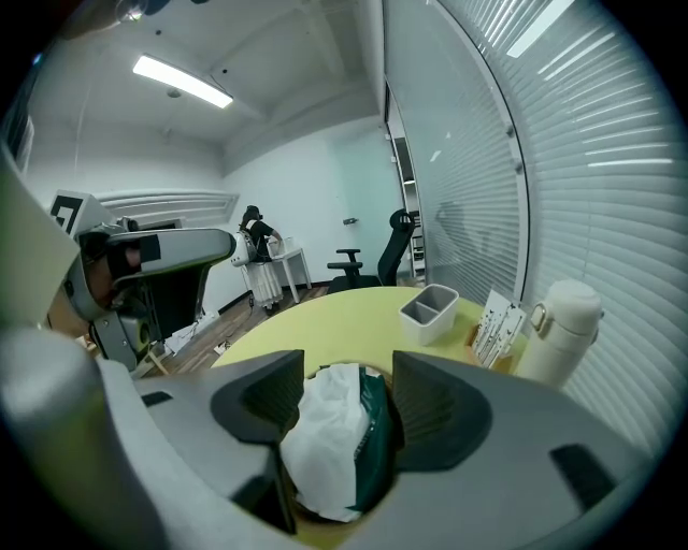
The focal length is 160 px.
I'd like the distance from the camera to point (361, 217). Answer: Around 7.2 feet
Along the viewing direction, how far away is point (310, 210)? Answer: Around 7.5 feet
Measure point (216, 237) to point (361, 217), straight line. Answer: Around 7.3 feet
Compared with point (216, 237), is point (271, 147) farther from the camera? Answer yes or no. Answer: Yes
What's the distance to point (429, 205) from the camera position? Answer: Around 3.3 feet
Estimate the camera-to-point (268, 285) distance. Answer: Around 6.6 feet
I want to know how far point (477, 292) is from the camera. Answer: Around 1.8 feet
